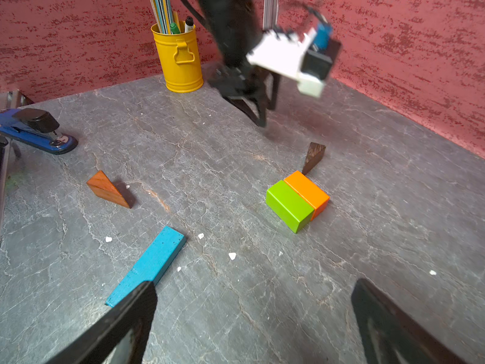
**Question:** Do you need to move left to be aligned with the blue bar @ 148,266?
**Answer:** yes

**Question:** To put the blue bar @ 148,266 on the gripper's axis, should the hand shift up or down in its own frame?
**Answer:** down

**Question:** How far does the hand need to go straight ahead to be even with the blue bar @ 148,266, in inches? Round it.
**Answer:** 4in

